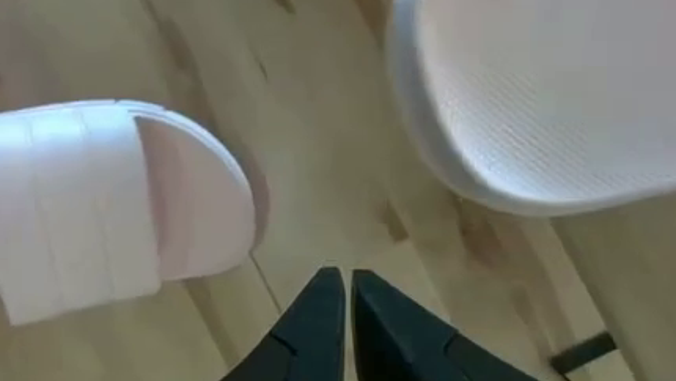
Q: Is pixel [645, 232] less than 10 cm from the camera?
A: no
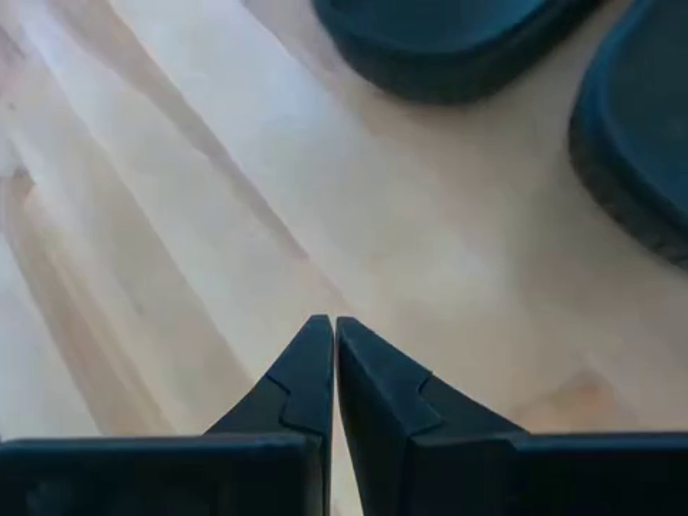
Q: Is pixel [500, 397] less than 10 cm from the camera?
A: no
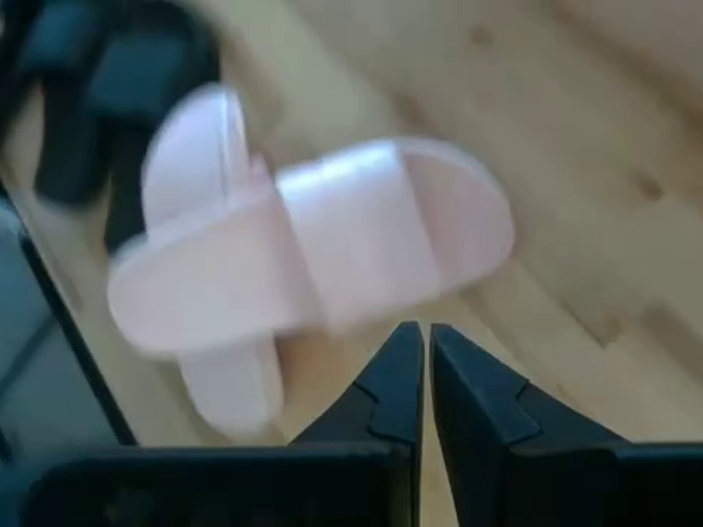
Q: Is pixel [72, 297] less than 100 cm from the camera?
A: yes
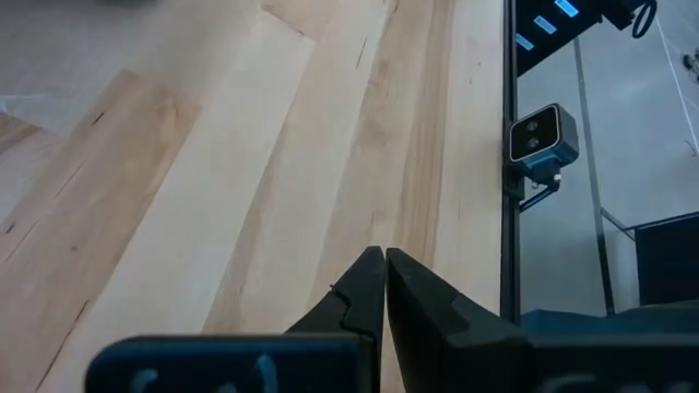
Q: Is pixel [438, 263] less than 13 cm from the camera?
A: no
